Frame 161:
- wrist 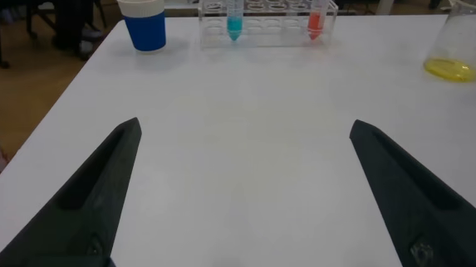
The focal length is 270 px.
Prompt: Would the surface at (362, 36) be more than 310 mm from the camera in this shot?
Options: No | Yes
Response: Yes

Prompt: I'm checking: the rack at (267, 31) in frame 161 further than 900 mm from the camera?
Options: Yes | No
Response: No

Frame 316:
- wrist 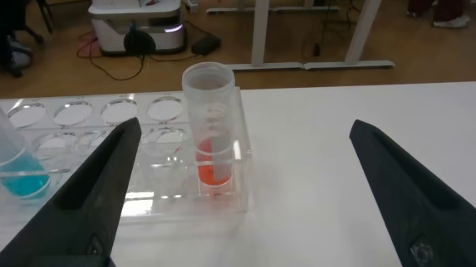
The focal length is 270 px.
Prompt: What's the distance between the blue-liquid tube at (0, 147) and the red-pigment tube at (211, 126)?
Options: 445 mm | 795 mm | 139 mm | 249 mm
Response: 139 mm

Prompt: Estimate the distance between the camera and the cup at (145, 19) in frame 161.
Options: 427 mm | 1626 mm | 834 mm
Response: 427 mm

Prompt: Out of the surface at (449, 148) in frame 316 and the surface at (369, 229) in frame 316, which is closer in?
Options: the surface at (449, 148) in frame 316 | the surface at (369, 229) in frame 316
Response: the surface at (369, 229) in frame 316

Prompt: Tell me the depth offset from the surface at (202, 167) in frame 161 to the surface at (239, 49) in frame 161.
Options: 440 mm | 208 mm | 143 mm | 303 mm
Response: 208 mm

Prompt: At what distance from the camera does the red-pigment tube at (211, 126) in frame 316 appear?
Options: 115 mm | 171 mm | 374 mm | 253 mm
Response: 171 mm

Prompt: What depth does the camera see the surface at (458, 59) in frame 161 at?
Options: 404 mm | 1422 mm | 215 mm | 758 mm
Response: 404 mm

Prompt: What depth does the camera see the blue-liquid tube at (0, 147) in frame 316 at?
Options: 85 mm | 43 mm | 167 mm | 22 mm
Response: 167 mm

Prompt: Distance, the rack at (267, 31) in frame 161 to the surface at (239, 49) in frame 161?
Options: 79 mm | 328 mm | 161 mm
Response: 79 mm

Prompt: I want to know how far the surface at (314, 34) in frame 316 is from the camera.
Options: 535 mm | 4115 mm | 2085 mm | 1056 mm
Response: 2085 mm

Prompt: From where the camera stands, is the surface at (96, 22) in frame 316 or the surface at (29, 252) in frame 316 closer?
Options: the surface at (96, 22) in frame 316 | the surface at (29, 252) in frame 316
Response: the surface at (29, 252) in frame 316

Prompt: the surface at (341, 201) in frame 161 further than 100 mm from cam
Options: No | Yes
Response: Yes

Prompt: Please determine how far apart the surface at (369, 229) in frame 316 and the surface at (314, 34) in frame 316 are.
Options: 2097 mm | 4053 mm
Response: 2097 mm

